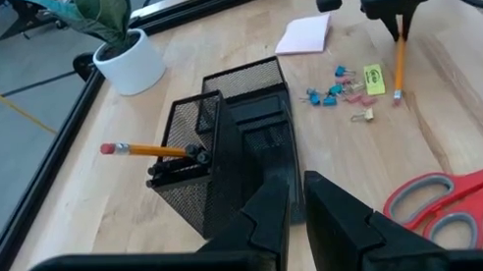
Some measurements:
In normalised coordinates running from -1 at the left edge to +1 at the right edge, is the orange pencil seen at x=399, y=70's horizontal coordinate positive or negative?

positive

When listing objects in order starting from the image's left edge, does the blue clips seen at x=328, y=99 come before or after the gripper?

after

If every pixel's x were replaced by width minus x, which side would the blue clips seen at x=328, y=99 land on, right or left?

left

